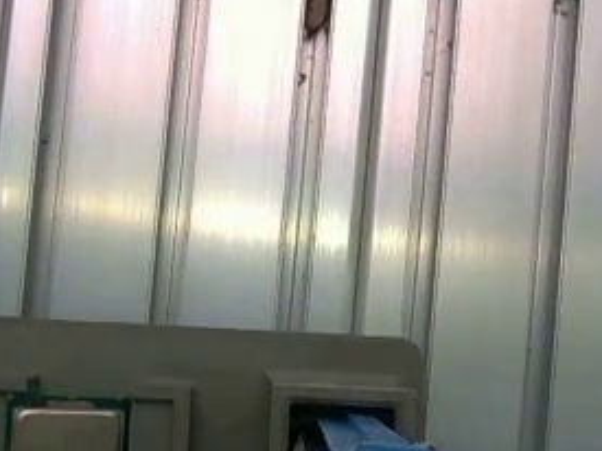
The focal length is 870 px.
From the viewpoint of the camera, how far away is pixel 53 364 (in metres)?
0.259

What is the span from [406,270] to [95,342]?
0.099 meters

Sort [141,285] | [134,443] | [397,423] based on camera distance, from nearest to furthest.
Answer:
[397,423] < [134,443] < [141,285]

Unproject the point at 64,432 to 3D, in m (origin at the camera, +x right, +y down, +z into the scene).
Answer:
(-0.069, 0.060, 0.249)

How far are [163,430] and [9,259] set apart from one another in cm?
7.4

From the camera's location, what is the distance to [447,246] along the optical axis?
0.279 metres

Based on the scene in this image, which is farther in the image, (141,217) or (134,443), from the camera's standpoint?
(141,217)

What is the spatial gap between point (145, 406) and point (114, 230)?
0.189ft

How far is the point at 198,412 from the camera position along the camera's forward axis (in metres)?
0.259

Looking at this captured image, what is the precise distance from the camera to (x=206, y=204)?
27.8 centimetres

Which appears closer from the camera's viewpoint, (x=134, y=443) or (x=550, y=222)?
(x=134, y=443)

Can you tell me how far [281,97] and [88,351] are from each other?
100 mm

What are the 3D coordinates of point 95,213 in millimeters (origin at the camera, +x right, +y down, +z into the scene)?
(-65, -3, 277)

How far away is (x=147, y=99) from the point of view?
0.283 metres

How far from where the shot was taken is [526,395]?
10.77 inches

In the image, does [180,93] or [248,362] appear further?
[180,93]

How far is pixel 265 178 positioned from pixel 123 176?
0.045 meters

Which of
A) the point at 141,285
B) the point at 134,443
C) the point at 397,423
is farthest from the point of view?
the point at 141,285

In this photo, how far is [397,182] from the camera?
28.1 centimetres

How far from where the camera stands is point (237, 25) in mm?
286

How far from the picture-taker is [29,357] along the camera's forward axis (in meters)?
0.260

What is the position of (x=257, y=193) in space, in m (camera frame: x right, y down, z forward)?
(-0.014, -0.010, 0.279)

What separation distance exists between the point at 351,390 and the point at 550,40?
13.8 cm
